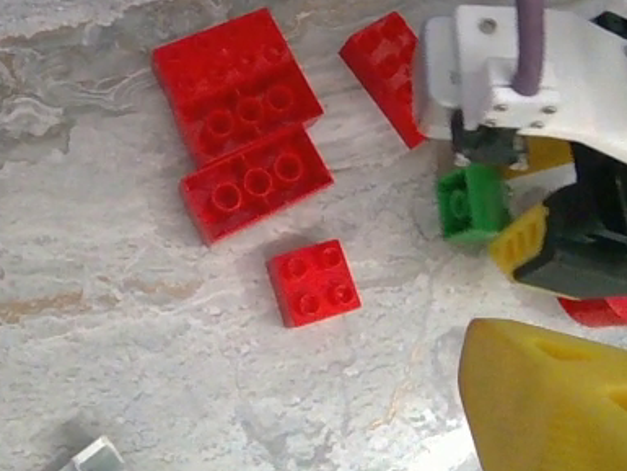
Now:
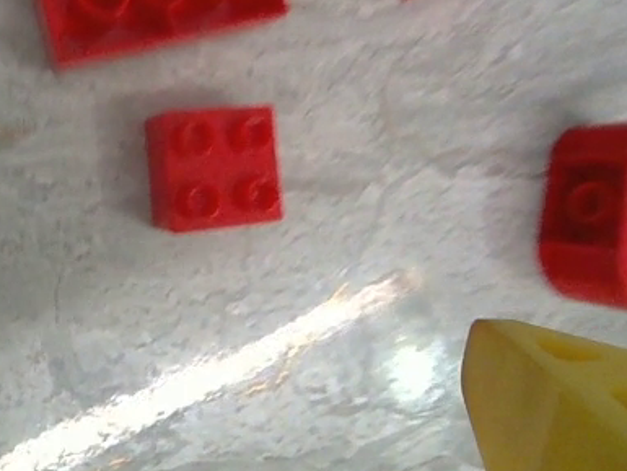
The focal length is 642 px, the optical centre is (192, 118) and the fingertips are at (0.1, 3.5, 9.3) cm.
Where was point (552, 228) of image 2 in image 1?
[560, 279]
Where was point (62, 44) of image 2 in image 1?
[208, 230]
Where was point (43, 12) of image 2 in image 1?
[194, 214]
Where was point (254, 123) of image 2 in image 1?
[328, 251]
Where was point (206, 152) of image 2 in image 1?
[305, 274]
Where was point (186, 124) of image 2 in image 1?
[289, 260]
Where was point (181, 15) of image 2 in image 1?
[272, 198]
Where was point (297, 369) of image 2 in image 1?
[400, 406]
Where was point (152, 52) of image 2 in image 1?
[260, 222]
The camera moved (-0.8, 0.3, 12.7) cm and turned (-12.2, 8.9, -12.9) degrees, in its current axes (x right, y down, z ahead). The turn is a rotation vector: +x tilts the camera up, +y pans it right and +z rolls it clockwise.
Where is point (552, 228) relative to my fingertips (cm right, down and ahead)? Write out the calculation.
Same point in image 1: (560, 279)
Lens distortion: small
Corrected for the turn = (560, 279) rotated by (12.2, -8.9, 12.9) degrees = (402, 193)
Shift in x = 402 - 552 = -150 px
Pixels from centre = 402 - 192 = 210 px
Depth = (focal length * move right - pixels from centre * move ahead) / shift = (642 * (-0.8) - 210 * 12.7) / (-150) = (-513.6 - 2667) / (-150) = -3180.6 / (-150) = 21.2 cm
Right of the camera ~ 12.1 cm
Down from the camera ~ 3.7 cm
From the fingertips = (right, down, depth) - fingertips = (12.1, 3.7, 21.2) - (0.1, 3.5, 9.3) = (12.0, 0.2, 11.9) cm
Would the fingertips close on that exact spot? no
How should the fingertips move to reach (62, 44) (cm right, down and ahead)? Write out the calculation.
Same point in image 1: (208, 230)
Lens distortion: small
Corrected for the turn = (208, 230) rotated by (12.2, -8.9, 12.9) degrees = (99, 83)
Shift in y = 83 - 44 = 39 px
Pixels from centre = 83 - 118 = -35 px
Depth = (focal length * move down - pixels from centre * move ahead) / shift = (642 * 0.3 - (-35) * 12.7) / 39 = (192.6 - (-444.5)) / 39 = 637.1 / 39 = 16.3 cm
Right of the camera = (x - centre x) * depth / focal length = (62 - 192) * 16.3 / 642 = -3.3 cm
Down from the camera = (y - centre y) * depth / focal length = (44 - 118) * 16.3 / 642 = -1.9 cm
From the fingertips = (right, down, depth) - fingertips = (-3.3, -1.9, 16.3) - (0.1, 3.5, 9.3) = (-3.4, -5.4, 7.0) cm
Would the fingertips close on that exact spot? no
